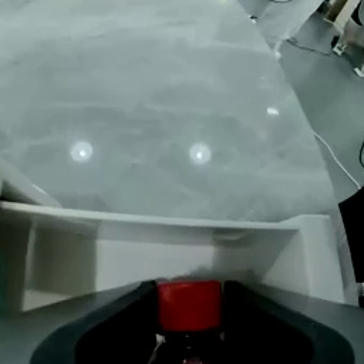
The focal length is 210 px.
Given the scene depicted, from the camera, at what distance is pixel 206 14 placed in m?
0.289

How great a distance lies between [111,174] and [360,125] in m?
2.155

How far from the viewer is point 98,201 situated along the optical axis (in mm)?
152

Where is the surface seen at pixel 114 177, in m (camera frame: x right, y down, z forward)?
(-0.052, -0.004, 0.160)

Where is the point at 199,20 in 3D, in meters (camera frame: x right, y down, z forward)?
(0.026, -0.244, 0.277)

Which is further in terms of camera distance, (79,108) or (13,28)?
(13,28)

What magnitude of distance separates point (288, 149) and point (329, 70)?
232.6 cm

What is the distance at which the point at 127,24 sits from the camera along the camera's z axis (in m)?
0.249

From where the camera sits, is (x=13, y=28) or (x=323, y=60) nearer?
(x=13, y=28)

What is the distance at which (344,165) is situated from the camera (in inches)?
50.76

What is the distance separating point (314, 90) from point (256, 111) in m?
1.818

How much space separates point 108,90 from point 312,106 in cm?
172.1

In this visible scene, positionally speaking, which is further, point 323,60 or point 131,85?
point 323,60

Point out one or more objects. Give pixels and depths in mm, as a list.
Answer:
- long grey marble table (116, 64): 211 mm

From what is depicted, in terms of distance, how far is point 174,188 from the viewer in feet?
0.535

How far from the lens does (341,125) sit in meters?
1.438

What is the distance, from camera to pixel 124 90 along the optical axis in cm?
19.7

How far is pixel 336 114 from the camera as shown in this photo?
147.3 centimetres
